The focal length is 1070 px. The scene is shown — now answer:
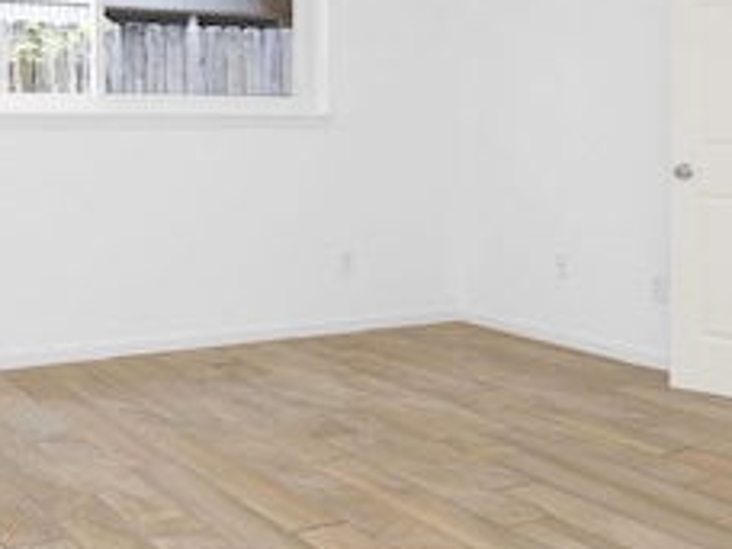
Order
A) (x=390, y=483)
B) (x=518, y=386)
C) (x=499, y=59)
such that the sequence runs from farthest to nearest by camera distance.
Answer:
(x=499, y=59), (x=518, y=386), (x=390, y=483)

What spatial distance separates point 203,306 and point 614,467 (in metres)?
2.25

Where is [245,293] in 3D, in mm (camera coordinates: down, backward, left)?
(88, -5309, 614)

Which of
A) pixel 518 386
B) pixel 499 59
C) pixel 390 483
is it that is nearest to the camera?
pixel 390 483

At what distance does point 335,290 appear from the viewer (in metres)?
5.63

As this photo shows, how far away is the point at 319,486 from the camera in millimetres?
3299

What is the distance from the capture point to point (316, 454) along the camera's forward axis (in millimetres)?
3610

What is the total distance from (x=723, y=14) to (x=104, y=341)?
3002 mm

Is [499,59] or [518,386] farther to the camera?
[499,59]

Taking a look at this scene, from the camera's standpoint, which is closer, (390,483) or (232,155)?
(390,483)

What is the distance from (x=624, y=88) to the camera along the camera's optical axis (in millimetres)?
5125

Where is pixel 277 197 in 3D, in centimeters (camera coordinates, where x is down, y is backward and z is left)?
(-40, -537, 46)

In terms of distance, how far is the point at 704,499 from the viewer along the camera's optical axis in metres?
3.35

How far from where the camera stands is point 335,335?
5572 mm

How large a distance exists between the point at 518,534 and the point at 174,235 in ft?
8.47

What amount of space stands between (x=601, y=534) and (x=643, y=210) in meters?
2.39

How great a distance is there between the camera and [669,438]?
3.97 meters

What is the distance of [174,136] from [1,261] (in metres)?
1.03

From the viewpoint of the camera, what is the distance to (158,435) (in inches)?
147

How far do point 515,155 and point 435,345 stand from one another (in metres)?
1.10

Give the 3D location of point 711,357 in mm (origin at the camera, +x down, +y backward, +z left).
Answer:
(312, -4662, -1357)

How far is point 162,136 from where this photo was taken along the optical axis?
4.97m

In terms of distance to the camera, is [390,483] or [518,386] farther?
[518,386]
